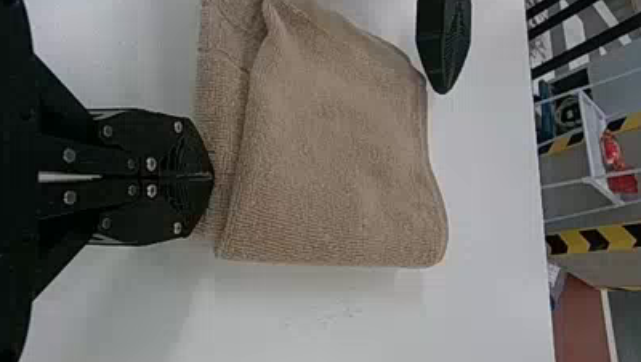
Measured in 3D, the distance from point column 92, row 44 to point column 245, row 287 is 6.7 in.
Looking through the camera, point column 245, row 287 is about 8.6 in away.
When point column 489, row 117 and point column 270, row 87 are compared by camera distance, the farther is point column 489, row 117.
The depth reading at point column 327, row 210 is 8.8 in.
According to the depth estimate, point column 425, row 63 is 11.5 in from the camera.
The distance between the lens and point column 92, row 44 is 7.9 in.
